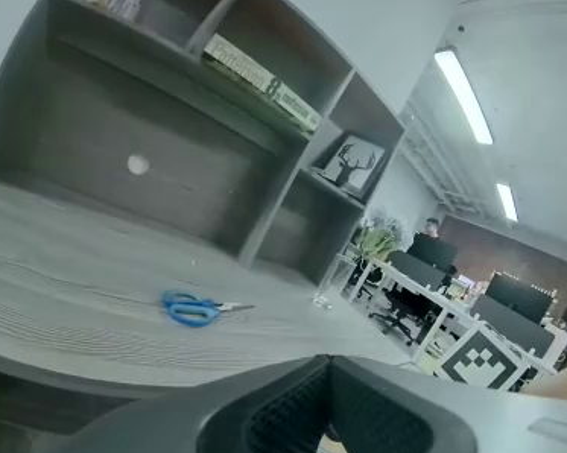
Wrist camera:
**Question:** please estimate depth for point (511,155)
**Answer:** Approximately 2.06 m

**Question:** I'm trying to tell which is farther from the camera, point (475,149) or point (245,195).
**Answer:** Point (475,149)

**Question:** the depth at point (175,67)?
**Answer:** Approximately 0.43 m

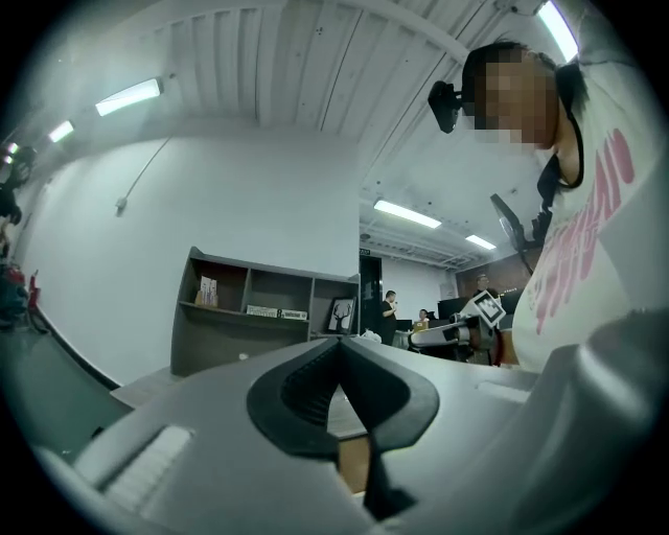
**Question:** please estimate depth for point (259,160)
**Answer:** Approximately 1.06 m

**Question:** I'm trying to tell which is farther from the camera, point (377,233) or point (398,186).
**Answer:** Point (377,233)

**Question:** the depth at point (331,238)?
**Answer:** Approximately 1.03 m

